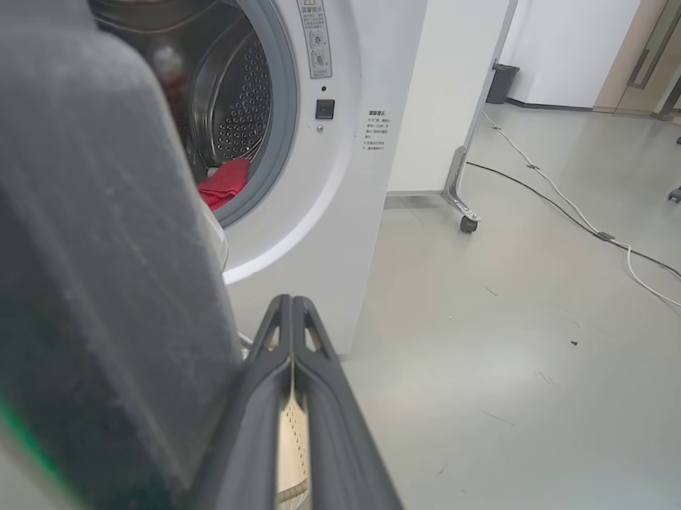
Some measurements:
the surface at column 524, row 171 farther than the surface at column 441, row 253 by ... 27.2 inches.
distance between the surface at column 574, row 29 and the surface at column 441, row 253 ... 107.3 inches.
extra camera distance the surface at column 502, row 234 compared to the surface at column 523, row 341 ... 16.2 inches.
